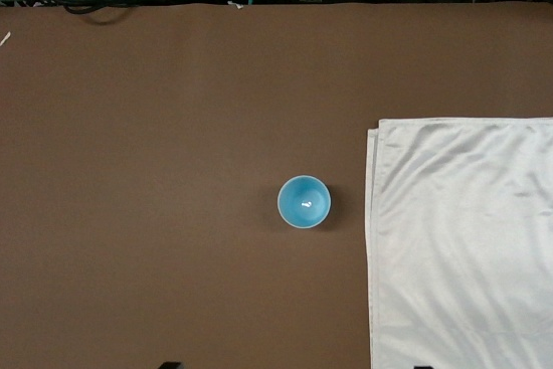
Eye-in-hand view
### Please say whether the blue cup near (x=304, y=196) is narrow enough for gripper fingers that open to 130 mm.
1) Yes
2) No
1

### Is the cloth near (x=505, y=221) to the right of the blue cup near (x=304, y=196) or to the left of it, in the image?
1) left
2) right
2

